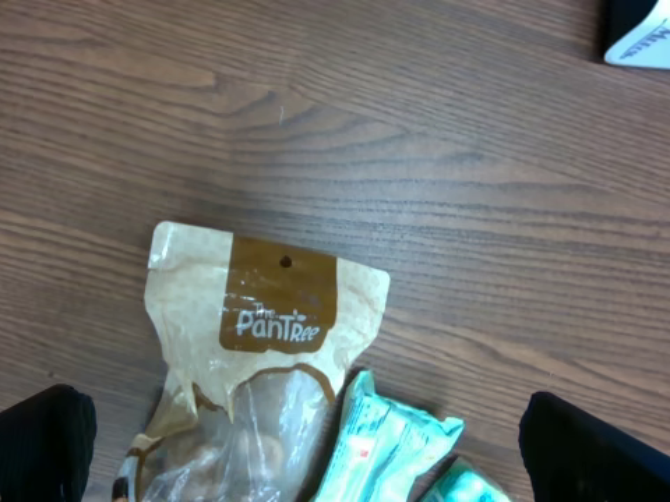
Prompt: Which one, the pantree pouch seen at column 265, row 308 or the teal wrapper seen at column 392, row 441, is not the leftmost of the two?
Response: the teal wrapper

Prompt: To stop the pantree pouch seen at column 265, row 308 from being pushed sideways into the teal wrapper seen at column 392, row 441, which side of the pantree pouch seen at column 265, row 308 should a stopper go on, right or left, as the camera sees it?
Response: right

